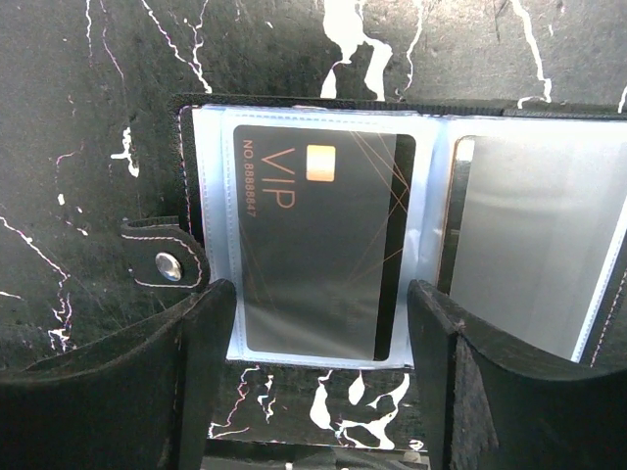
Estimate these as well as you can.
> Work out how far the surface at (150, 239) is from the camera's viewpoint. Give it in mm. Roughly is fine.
155
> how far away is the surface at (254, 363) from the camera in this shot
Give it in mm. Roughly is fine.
177
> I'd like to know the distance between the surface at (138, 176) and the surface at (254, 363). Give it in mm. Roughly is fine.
86
